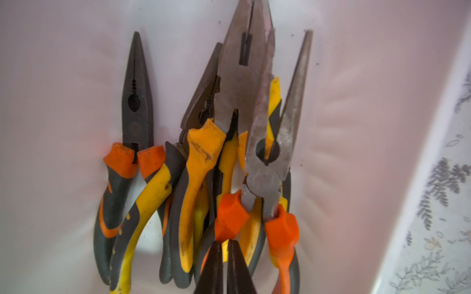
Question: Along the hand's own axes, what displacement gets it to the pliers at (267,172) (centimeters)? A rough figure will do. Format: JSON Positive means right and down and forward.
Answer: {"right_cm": 2, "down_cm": -5, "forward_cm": 0}

